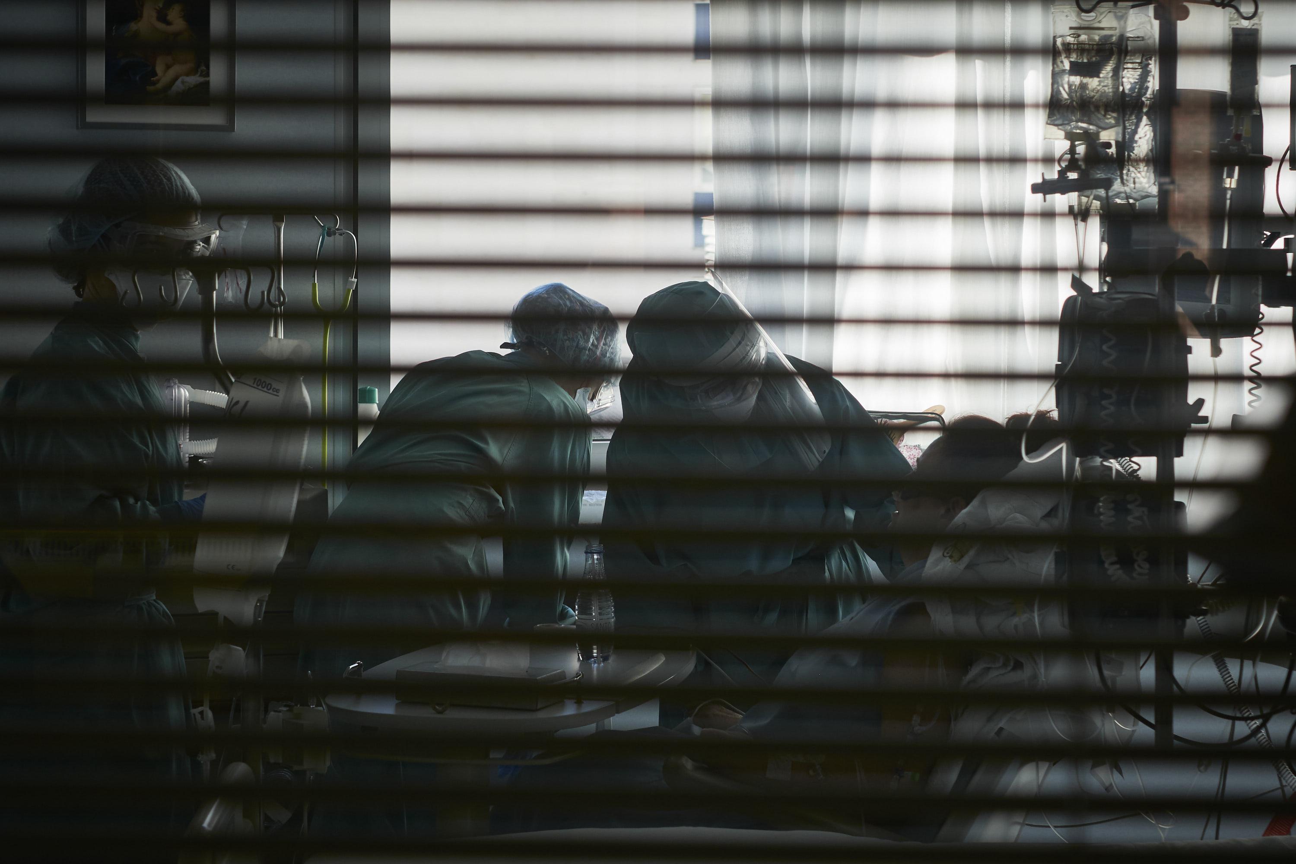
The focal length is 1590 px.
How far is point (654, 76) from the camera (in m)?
2.52
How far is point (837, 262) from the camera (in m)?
2.54
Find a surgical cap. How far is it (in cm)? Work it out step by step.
Pixel: (115, 205)
Edge pixels: (49, 250), (174, 166)
Size in pixels = sqrt((174 - 49)**2 + (250 - 166)**2) = 151 px
Physical size ~ 24.1 cm
Depth = focal length * physical size / size in pixels = 1590 * 24.1 / 151 = 253.8 cm
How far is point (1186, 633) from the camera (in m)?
2.50
